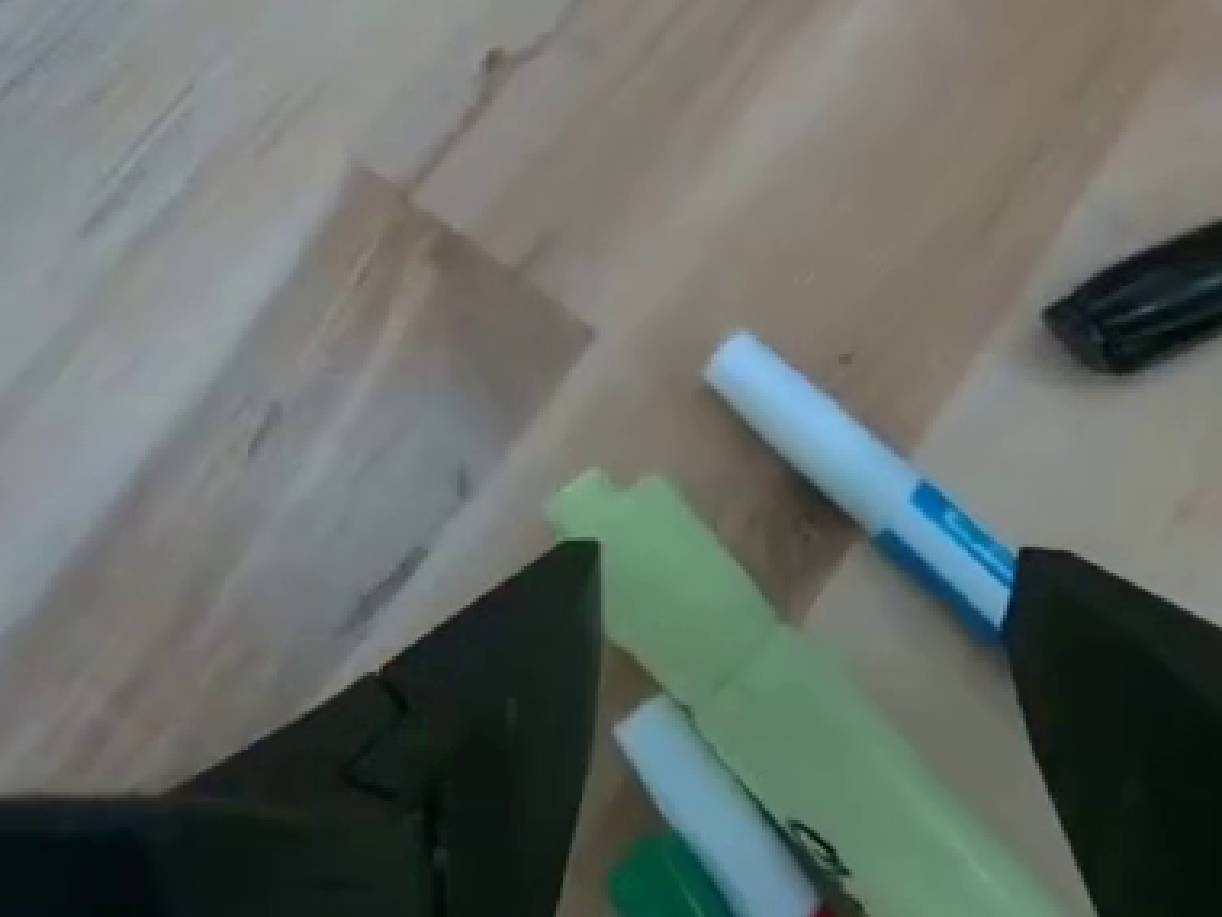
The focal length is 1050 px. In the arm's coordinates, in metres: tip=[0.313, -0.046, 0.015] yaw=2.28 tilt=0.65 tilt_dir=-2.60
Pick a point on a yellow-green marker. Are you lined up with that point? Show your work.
Yellow-green marker: at (789, 757)
Spot straight below the gripper: (779, 612)
Gap right in the image ≈ 0.000 m
Gap up in the image ≈ -0.017 m
Image right, in the arm's axes = (cos(yaw), sin(yaw)) = (cos(2.28), sin(2.28)) = (-0.651, 0.759)
Image up, in the arm's axes = (-sin(yaw), cos(yaw)) = (-0.759, -0.651)
Move = gap right × image right + gap up × image up = 0.000 × (-0.651, 0.759) + (-0.017) × (-0.759, -0.651) = (0.013, 0.011) m
Goal = tip + move = (0.313, -0.046) + (0.013, 0.011) = (0.326, -0.035) m
Distance to move = √(0.013² + 0.011²) = 0.017 m
Lined up (within 0.02 m)? 0.017 < 0.02, so yes
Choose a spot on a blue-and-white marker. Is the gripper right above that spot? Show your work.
Blue-and-white marker: at (869, 481)
Spot straight below the gripper: (779, 612)
Gap right in the image ≈ 0.011 m
Gap up in the image ≈ 0.016 m
Image right, in the arm's axes = (cos(yaw), sin(yaw)) = (cos(2.28), sin(2.28)) = (-0.651, 0.759)
Image up, in the arm's axes = (-sin(yaw), cos(yaw)) = (-0.759, -0.651)
Move = gap right × image right + gap up × image up = 0.011 × (-0.651, 0.759) + 0.016 × (-0.759, -0.651) = (-0.019, -0.002) m
Goal = tip + move = (0.313, -0.046) + (-0.019, -0.002) = (0.294, -0.048) m
Distance to move = √((-0.019)² + (-0.002)²) = 0.019 m
Lined up (within 0.02 m)? 0.019 < 0.02, so yes
